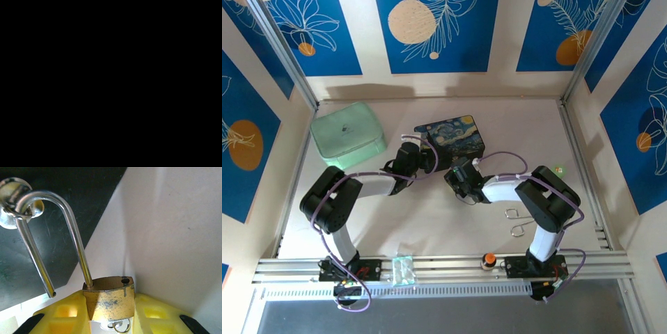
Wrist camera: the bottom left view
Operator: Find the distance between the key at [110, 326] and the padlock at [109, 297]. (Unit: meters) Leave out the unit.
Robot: 0.027
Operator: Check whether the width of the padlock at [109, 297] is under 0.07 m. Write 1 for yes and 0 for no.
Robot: 1
